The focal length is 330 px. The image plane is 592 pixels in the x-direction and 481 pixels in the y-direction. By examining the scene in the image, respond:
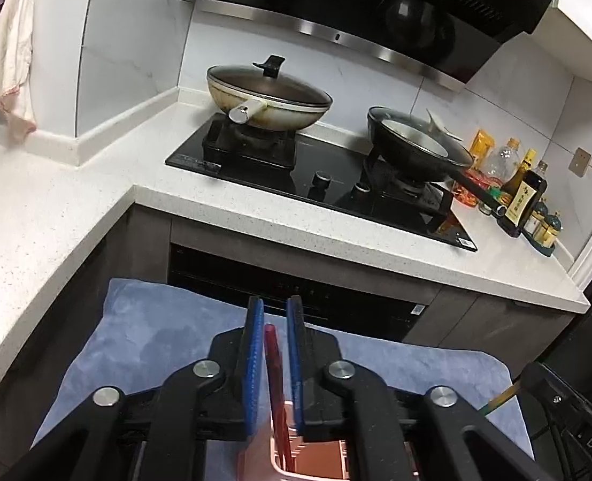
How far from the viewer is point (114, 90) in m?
0.59

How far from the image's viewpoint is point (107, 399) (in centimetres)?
6.2

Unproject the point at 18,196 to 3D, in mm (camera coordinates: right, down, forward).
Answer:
(-465, -67, 405)

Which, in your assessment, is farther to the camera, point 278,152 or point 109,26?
point 278,152

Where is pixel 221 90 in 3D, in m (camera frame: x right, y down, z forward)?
(-0.163, -0.331, 0.660)

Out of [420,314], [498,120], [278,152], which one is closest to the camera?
[420,314]

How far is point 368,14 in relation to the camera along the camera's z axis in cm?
75.0

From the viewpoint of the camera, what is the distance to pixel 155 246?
645 mm

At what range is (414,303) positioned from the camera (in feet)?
2.38

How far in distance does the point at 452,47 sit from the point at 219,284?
92.4 cm

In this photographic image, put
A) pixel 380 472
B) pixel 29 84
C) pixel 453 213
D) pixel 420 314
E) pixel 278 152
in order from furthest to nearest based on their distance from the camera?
1. pixel 453 213
2. pixel 278 152
3. pixel 420 314
4. pixel 29 84
5. pixel 380 472

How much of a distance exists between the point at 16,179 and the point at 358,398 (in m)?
0.65

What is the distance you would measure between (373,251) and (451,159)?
40.1cm

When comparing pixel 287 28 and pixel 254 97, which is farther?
pixel 287 28

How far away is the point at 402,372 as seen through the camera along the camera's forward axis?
0.46m

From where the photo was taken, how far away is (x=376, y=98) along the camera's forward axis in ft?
3.30

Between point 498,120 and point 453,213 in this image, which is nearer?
point 453,213

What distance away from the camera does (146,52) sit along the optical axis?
0.67 meters

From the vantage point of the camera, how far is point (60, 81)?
43.6 centimetres

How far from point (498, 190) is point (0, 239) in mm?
1325

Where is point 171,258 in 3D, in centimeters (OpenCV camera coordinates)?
(-26.4, 4.1, 66.5)

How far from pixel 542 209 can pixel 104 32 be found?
1400mm

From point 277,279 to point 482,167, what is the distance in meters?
0.91
